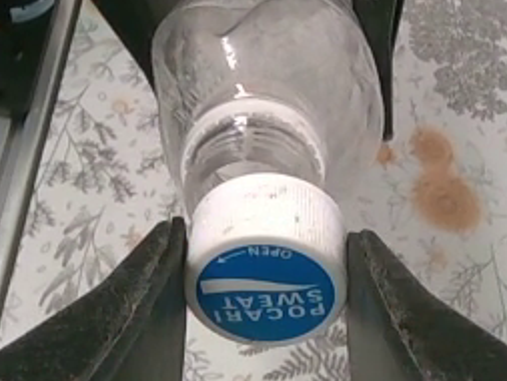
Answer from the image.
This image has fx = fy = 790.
(1) will need to grip the cap @ [267, 229], how wide is it
(A) 4.2 inches
(B) 1.0 inches
(C) 2.1 inches
(D) 0.5 inches
Solution: (B) 1.0 inches
(2) Which sits further from the lens, the bottle @ [267, 87] or the cap @ [267, 229]?
(A) the cap
(B) the bottle
Solution: (B) the bottle
